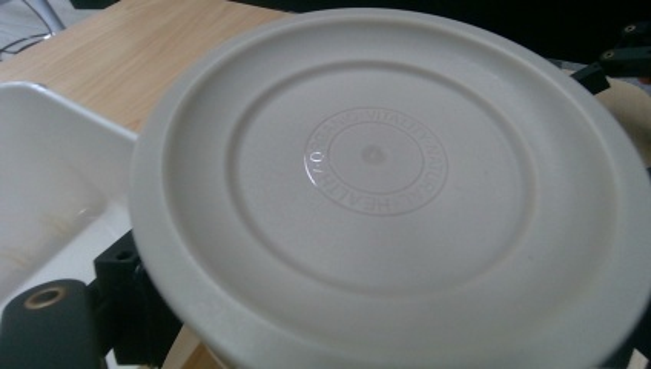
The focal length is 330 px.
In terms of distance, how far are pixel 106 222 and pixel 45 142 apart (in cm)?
6.4

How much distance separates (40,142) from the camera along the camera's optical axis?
0.585 ft

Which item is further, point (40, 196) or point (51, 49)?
point (51, 49)

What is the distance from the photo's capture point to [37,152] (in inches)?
7.14

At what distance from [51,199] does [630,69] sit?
38.0 centimetres

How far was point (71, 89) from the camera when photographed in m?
0.319

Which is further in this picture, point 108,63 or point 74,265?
point 108,63

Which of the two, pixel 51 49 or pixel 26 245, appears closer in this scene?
pixel 26 245

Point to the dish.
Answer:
(375, 168)

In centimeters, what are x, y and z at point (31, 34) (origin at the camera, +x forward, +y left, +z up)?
(152.4, 135.3, 69.0)

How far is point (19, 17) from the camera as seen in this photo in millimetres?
1537

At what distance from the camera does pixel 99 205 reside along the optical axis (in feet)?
0.719

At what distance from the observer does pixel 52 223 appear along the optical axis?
204 mm

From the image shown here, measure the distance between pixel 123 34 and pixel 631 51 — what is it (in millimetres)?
472

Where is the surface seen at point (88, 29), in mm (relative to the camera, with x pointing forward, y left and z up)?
(389, 279, 182)

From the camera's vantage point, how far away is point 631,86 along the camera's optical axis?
0.903 feet

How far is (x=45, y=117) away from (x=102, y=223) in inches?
3.16

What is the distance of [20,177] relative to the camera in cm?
18.2
